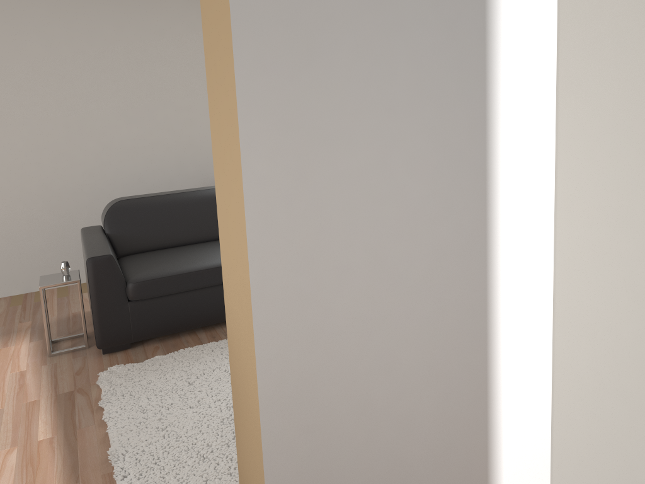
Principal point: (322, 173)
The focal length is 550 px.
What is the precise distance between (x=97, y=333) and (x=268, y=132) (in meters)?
2.75

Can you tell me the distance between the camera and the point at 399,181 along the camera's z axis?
140cm

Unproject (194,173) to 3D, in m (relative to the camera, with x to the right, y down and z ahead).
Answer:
(-1.20, 0.00, 5.19)

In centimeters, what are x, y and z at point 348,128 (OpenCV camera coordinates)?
(6, -11, 132)

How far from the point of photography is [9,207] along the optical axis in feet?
15.0

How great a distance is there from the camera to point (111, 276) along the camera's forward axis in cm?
342

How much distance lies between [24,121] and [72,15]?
96 centimetres

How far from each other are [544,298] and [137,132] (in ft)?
13.3

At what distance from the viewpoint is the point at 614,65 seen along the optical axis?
499 millimetres

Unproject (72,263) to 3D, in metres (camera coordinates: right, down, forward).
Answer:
(-2.18, 0.78, 4.83)

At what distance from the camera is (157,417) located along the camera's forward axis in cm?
273

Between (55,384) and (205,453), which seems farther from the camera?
(55,384)

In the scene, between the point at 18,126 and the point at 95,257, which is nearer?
the point at 95,257

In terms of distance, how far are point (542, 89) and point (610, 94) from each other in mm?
1141

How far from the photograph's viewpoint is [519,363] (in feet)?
5.47

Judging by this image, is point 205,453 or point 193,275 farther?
point 193,275

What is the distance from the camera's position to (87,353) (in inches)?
139

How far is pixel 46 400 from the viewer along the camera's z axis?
118 inches

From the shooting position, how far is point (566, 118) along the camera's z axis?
21.7 inches

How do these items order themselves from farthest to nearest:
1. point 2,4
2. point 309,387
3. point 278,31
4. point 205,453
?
point 2,4, point 205,453, point 309,387, point 278,31

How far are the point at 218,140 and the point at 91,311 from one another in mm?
2522

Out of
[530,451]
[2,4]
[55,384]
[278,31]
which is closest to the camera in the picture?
[278,31]

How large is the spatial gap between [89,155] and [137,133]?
441 mm
